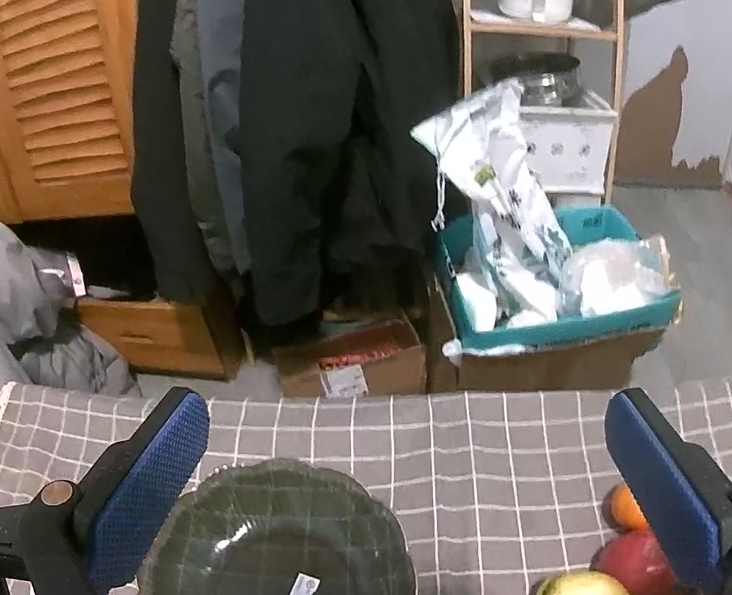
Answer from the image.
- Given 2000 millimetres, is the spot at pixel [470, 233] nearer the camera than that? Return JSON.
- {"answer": true}
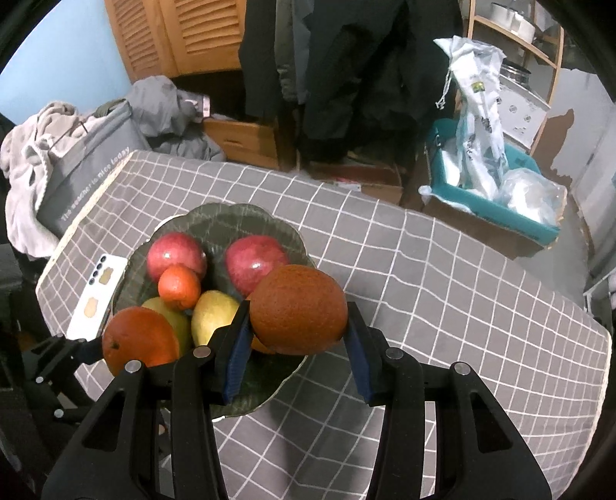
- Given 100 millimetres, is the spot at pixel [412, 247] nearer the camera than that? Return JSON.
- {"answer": false}
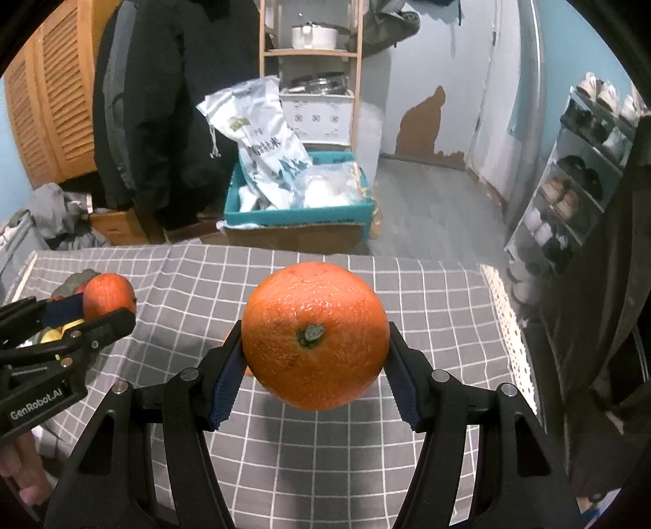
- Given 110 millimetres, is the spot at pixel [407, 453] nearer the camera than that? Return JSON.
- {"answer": false}
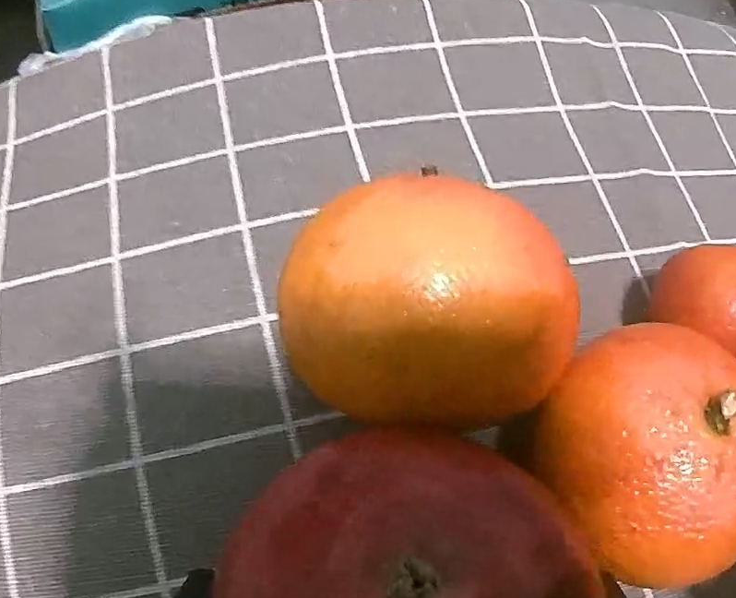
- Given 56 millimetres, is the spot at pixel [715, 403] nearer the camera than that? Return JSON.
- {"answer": false}
